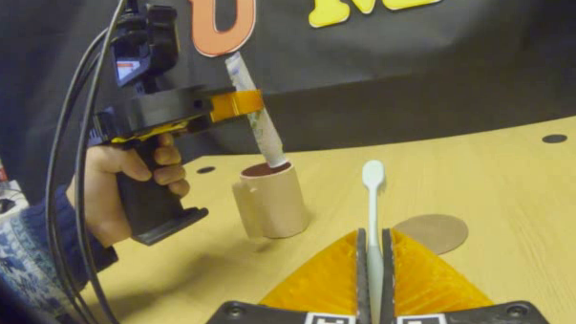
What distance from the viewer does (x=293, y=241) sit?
38.5 centimetres

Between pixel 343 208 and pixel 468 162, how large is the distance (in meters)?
0.248

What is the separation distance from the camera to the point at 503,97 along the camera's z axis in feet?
1.782

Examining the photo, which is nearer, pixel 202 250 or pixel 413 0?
pixel 202 250

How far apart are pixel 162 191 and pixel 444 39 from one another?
0.636 m

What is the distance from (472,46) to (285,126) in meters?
0.548

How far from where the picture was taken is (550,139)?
43.0 cm

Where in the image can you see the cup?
(272, 206)

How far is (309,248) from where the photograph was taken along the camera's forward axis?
14.10 inches

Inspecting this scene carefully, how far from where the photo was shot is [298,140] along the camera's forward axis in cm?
86.0

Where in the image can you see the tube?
[266,140]

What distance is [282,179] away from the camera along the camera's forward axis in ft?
1.258

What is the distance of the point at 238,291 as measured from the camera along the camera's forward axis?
0.302 m

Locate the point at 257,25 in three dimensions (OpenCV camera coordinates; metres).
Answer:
(-0.111, -0.442, 0.823)

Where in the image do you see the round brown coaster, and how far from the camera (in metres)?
[430,232], 0.319 metres

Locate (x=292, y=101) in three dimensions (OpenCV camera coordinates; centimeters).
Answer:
(1.1, -18.4, 82.1)

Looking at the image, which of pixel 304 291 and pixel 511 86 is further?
pixel 511 86

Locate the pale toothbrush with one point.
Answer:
(372,186)

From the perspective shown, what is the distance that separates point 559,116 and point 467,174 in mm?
354

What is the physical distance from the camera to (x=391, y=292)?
0.316ft

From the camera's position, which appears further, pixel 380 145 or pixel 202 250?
pixel 380 145
